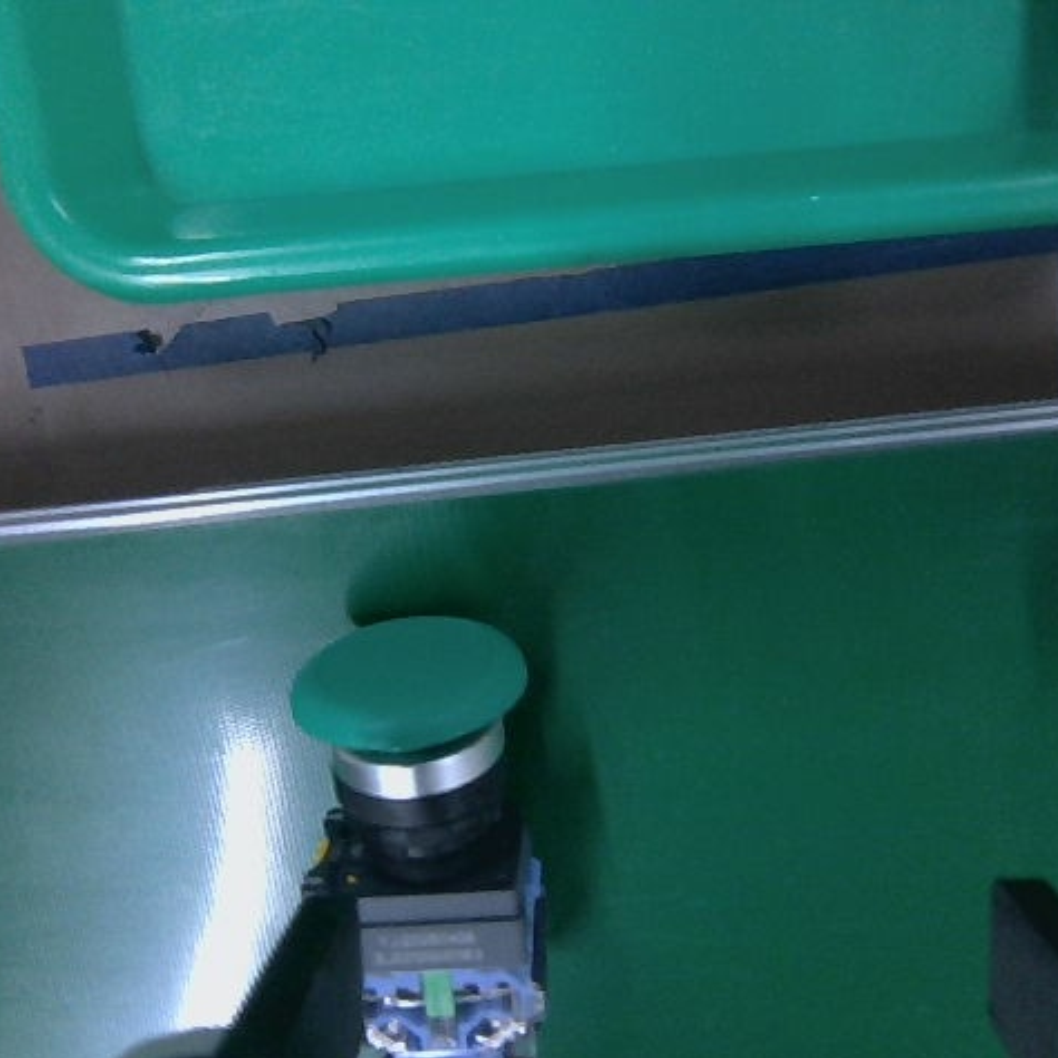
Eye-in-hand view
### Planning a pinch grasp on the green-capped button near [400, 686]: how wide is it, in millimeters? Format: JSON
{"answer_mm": 40}

